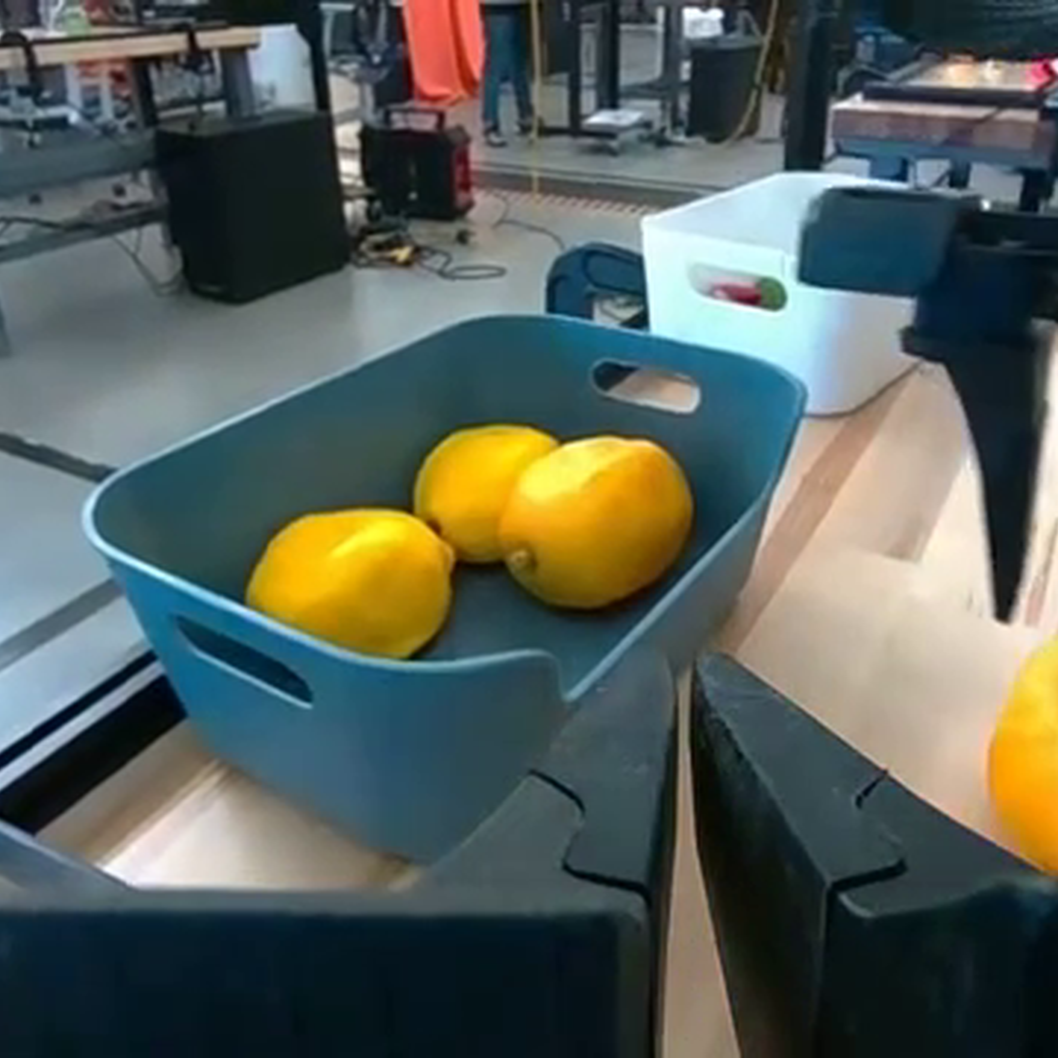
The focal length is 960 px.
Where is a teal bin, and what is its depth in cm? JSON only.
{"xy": [398, 745], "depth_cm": 20.8}
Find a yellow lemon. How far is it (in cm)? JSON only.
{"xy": [351, 571], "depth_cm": 28.2}
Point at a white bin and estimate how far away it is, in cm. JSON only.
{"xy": [827, 342], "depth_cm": 47.1}
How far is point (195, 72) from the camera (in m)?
3.389
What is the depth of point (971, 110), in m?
1.510
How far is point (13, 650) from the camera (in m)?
1.732
